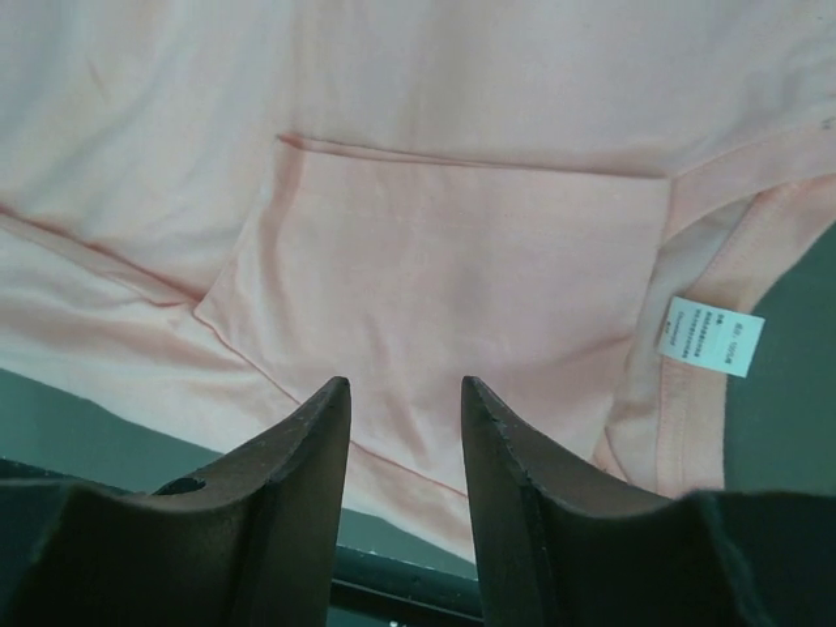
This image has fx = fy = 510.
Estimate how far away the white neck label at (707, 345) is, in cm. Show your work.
Real size ~ 2.4 cm
Opposite edges: (702, 367), (718, 307)
Size in pixels = sqrt((718 - 702)**2 + (367 - 307)**2) = 62 px
Distance = focal length * real size / size in pixels = 510 * 2.4 / 62 = 19.7 cm
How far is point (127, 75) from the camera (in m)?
0.247
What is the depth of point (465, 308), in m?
0.234
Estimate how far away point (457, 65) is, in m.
0.215
